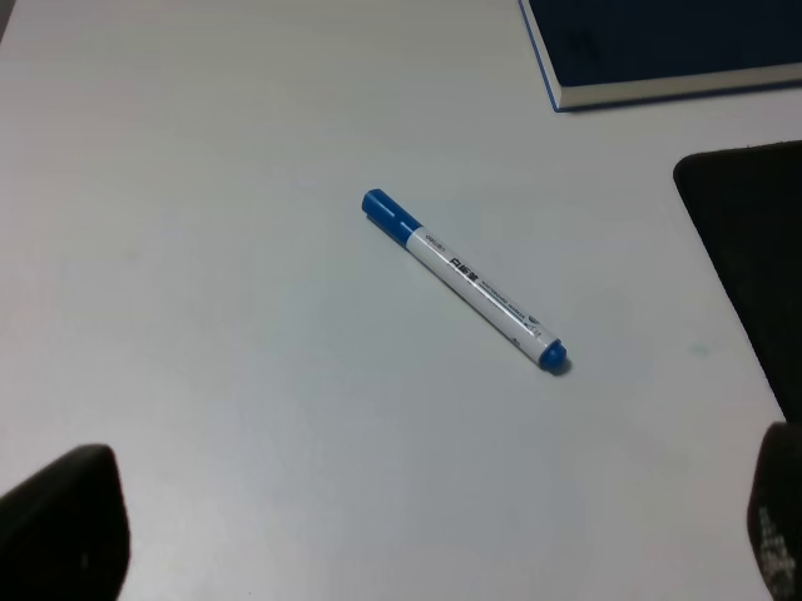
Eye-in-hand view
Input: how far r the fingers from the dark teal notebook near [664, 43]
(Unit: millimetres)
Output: 438 millimetres away.
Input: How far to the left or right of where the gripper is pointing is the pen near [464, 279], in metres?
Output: About 0.03 metres to the right.
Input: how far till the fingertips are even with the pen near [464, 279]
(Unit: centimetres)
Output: The pen near [464, 279] is 26 centimetres ahead.
